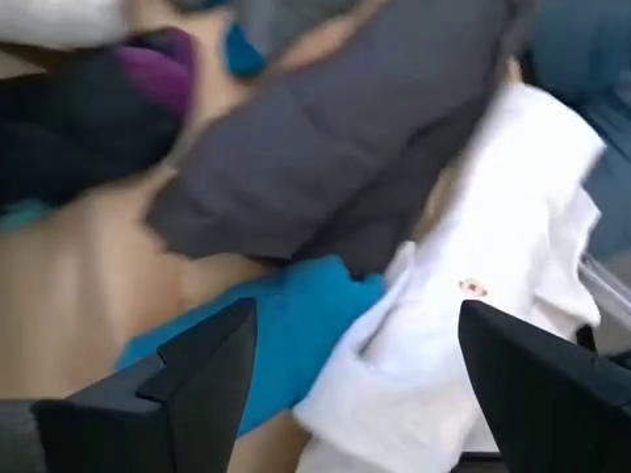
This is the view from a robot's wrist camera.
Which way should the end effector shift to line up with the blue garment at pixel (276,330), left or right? left
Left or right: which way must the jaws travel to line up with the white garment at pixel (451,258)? right
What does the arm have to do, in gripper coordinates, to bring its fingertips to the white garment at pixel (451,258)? right: 7.0 cm; down: 4.2 cm; forward: 14.2 cm
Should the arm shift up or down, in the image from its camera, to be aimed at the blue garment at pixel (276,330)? down
